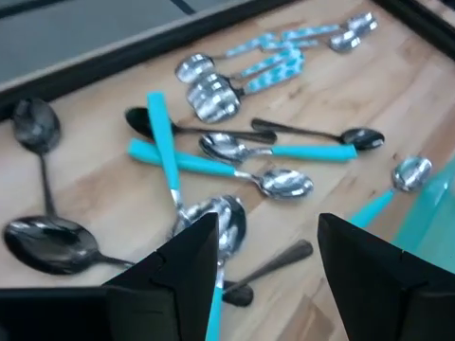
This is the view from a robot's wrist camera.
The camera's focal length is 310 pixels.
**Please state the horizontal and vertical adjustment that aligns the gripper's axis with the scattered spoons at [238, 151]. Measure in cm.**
1.4cm left, 3.5cm down

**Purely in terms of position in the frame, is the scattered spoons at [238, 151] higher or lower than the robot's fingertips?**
Higher

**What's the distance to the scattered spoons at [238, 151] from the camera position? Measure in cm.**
33.3cm

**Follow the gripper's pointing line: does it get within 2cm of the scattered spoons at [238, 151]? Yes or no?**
No

